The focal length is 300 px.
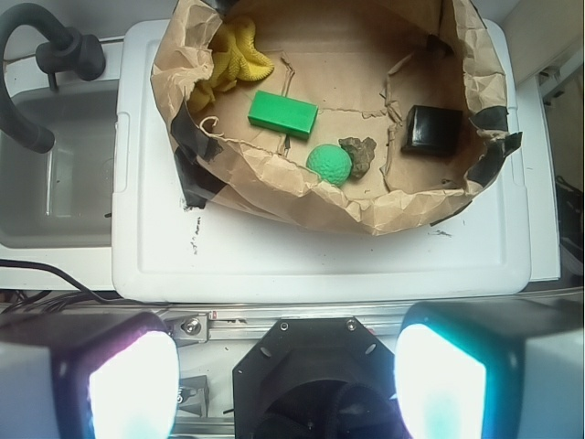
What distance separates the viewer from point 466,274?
28.4cm

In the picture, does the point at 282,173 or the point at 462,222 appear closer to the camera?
the point at 282,173

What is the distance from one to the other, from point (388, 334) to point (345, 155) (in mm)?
172

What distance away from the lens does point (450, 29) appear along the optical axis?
8.46 inches

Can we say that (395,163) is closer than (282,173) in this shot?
No

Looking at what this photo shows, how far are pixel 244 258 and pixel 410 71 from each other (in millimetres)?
252

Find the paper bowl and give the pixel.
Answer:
(273, 196)

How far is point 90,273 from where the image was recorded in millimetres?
305

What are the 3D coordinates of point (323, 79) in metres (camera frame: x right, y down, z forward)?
(0.046, -0.147, 0.302)

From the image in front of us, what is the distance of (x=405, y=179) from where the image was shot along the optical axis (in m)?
0.291

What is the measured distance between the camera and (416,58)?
297 millimetres

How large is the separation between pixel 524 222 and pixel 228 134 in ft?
1.018

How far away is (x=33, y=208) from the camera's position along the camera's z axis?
1.040 feet

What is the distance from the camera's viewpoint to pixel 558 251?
0.284 metres

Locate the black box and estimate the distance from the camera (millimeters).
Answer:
(432, 128), 270 millimeters

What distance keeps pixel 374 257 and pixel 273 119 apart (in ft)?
0.529

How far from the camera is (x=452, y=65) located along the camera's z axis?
0.890 ft

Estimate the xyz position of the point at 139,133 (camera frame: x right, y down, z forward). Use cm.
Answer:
(-14.2, -9.2, 30.4)
